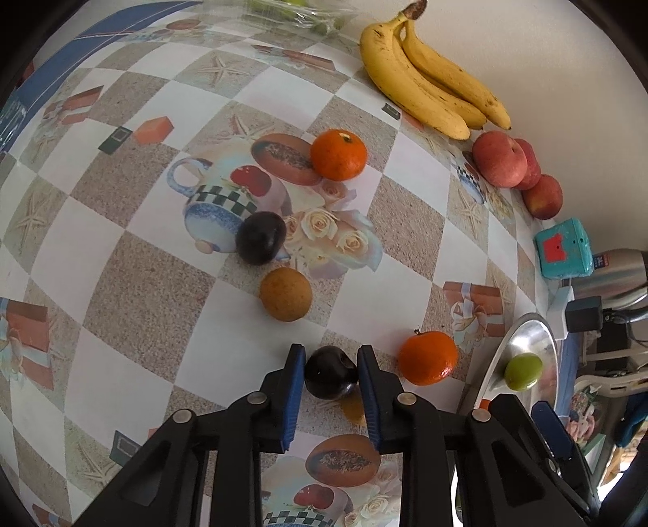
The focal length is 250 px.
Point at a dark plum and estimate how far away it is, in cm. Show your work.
Location: (328, 376)
Edges: (310, 393), (348, 355)
Size in pixels = sqrt((348 - 310)**2 + (393 - 355)**2) = 54 px
Actual size ~ 2.6 cm
Distance = focal length * actual size / size in pixels = 250 * 2.6 / 54 = 12.0 cm
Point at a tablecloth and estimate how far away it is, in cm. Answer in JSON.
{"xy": [133, 292], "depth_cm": 10.1}
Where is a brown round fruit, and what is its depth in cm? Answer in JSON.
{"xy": [284, 294], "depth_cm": 11.1}
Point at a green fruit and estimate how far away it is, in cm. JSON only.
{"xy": [523, 371], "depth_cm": 16.8}
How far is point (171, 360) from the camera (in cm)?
10.3
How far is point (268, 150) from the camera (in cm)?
14.3
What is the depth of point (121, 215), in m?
0.102
